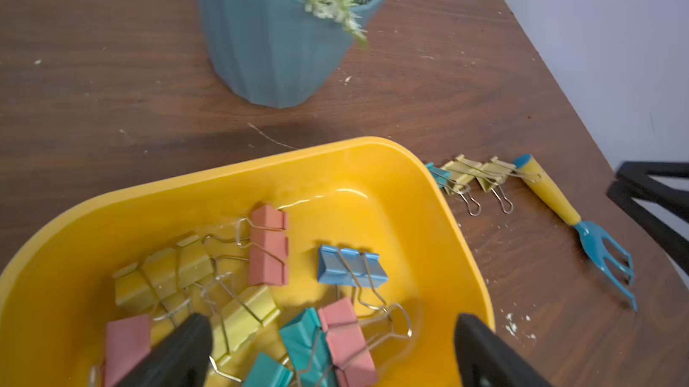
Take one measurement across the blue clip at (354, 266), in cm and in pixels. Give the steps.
True size: about 5.2 cm
Opposite edges: (318, 264), (383, 269)
Size in the image = sqrt((383 - 318)^2 + (269 - 264)^2) = 65 px
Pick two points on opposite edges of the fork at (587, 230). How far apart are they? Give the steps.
True size: about 20.7 cm
Opposite edges: (524, 155), (632, 283)
Size in the image = sqrt((632 - 524)^2 + (283 - 155)^2) = 167 px
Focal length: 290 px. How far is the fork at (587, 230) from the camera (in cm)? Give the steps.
Distance = focal length * true size / size in the image = 290 * 20.7 / 167 = 35.9 cm
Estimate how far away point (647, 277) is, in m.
0.381
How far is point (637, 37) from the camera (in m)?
0.439
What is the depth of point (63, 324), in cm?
14.3
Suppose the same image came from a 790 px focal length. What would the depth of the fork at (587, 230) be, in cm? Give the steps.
Distance = focal length * true size / size in the image = 790 * 20.7 / 167 = 97.9 cm
